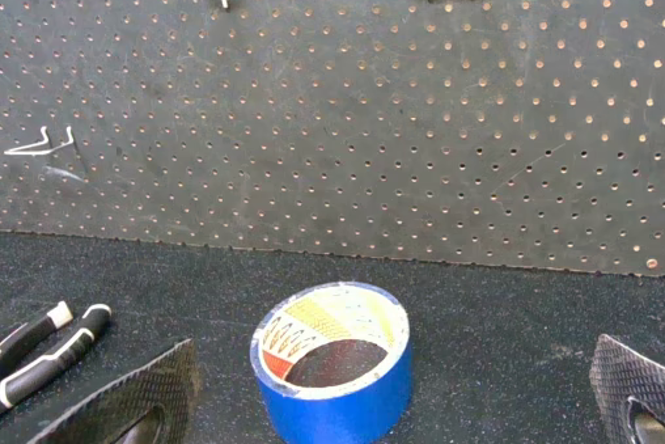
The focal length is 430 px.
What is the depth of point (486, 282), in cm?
35.6
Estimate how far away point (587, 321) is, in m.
0.31
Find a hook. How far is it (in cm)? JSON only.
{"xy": [18, 151], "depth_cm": 40.5}
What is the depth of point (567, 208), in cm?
33.9
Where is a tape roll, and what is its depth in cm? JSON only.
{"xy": [329, 347], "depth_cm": 30.2}
